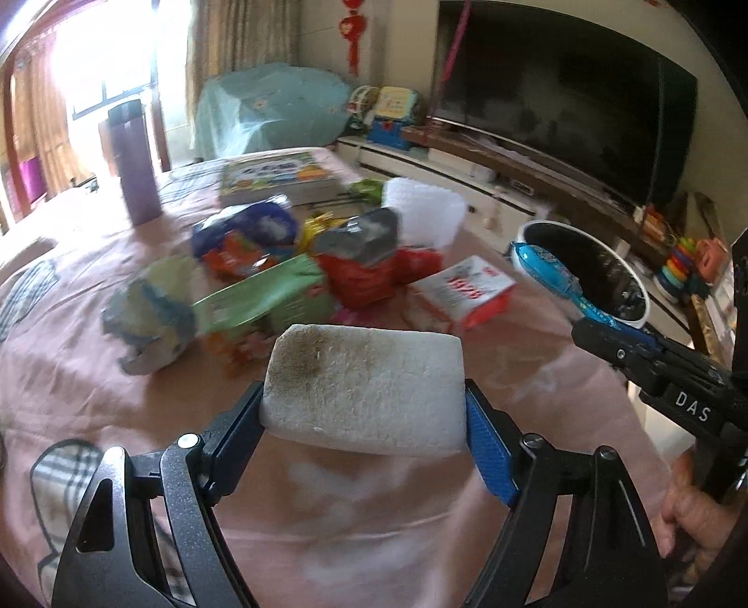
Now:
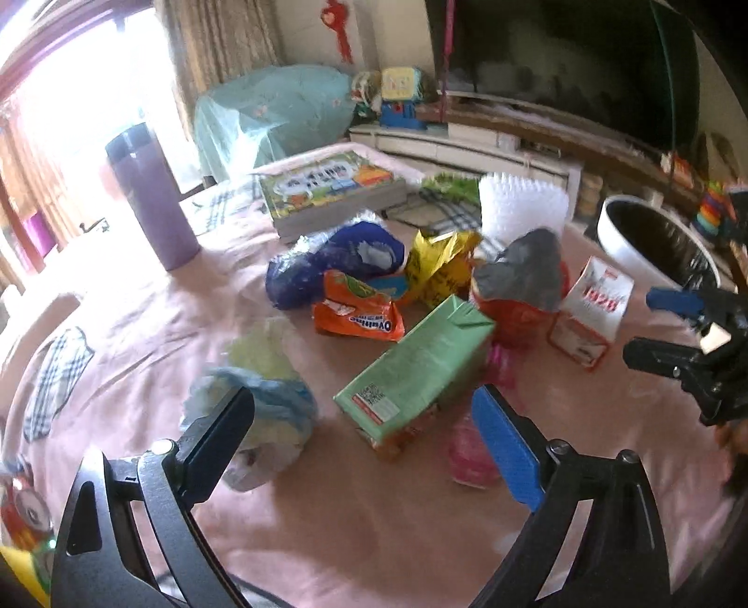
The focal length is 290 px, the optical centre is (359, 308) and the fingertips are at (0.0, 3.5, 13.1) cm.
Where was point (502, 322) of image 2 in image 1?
[332, 276]
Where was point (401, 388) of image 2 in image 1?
[238, 305]
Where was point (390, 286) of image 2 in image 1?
[282, 253]
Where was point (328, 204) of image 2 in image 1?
[263, 189]
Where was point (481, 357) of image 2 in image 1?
[319, 305]
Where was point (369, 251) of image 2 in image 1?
[269, 223]
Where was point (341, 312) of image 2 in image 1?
[229, 261]
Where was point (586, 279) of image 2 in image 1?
[457, 270]
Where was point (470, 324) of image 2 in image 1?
[305, 273]
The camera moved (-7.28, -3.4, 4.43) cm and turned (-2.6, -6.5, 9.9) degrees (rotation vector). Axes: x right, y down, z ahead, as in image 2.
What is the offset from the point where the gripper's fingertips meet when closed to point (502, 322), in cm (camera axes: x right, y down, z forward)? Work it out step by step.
In image 1: (332, 276)
Lens distortion: too large to triangulate
Depth by eye: about 14.1 cm
Right of the camera: about 7.6 cm
Down from the camera: about 0.8 cm
From the fingertips = (right, down, depth) - fingertips = (7.6, 0.8, 14.1) - (0.0, 3.5, 13.1) = (7.6, -2.7, 1.0) cm
Would the fingertips close on that exact spot? no
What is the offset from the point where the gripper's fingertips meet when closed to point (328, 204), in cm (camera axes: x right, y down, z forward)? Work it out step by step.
In image 1: (263, 189)
Lens distortion: too large to triangulate
Depth by eye: about 28.8 cm
Right of the camera: about -3.2 cm
Down from the camera: about -10.8 cm
From the fingertips = (right, down, depth) - fingertips = (-3.2, -10.8, 28.8) - (0.0, 3.5, 13.1) = (-3.2, -14.3, 15.7) cm
Would the fingertips close on that exact spot? no
